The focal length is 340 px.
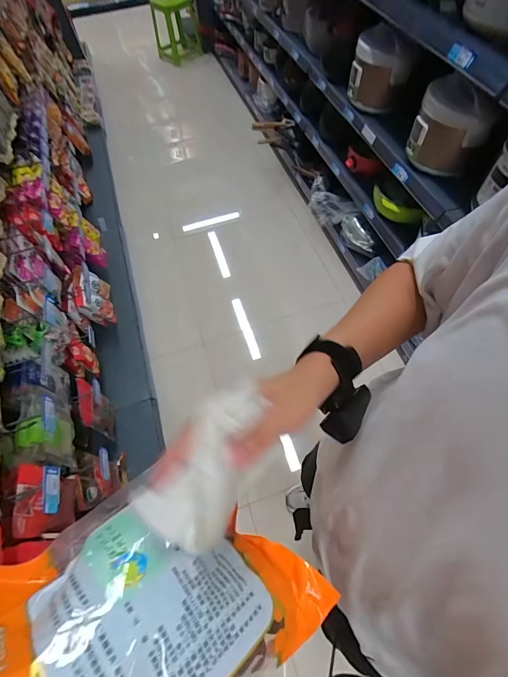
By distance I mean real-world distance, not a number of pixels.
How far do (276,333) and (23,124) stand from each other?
175.6 cm

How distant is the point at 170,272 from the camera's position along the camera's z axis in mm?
2231

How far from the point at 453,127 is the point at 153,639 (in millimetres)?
1494

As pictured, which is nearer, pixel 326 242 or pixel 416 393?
pixel 416 393

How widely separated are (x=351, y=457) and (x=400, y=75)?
1.785 meters

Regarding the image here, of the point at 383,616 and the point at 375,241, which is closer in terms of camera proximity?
the point at 383,616

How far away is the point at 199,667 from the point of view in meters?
0.220

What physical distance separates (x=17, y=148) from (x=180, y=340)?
1.301 metres

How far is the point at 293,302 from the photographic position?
6.616 feet

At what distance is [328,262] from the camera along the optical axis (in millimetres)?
1987

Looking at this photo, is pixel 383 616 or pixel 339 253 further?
pixel 339 253

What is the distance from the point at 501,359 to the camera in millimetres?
199

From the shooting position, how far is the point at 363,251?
1853mm

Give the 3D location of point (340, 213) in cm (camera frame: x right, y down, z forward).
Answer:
(51.2, -73.2, 193.8)

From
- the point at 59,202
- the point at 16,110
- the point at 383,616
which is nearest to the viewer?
the point at 383,616

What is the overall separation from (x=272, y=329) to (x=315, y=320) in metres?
0.277

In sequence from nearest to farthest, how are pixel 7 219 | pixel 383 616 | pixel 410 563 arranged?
pixel 410 563
pixel 383 616
pixel 7 219

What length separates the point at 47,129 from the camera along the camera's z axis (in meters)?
1.843

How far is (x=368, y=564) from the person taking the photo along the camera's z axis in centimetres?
30.2

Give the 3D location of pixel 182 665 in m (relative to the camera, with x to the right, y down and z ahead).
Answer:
(-0.044, 0.204, 0.217)

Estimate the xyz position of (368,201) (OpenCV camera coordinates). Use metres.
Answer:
(0.585, -0.698, 1.674)

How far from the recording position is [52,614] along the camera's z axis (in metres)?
0.220

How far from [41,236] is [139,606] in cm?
149.2
